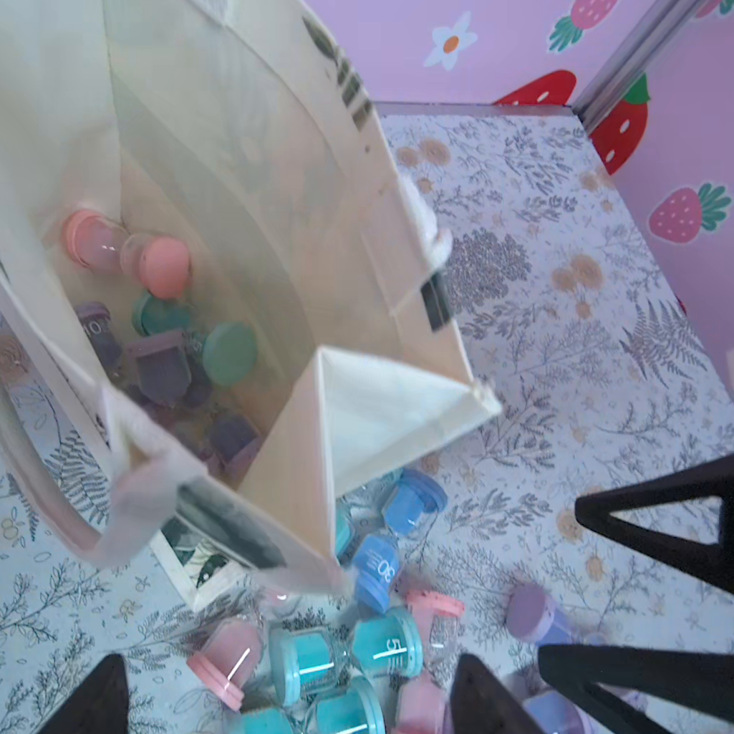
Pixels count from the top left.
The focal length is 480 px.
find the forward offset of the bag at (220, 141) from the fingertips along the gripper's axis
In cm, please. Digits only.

22.7

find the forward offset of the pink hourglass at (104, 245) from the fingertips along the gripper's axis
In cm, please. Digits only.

33.0

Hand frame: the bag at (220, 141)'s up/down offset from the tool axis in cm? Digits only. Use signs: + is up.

+8.7

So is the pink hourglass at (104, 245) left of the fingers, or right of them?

left

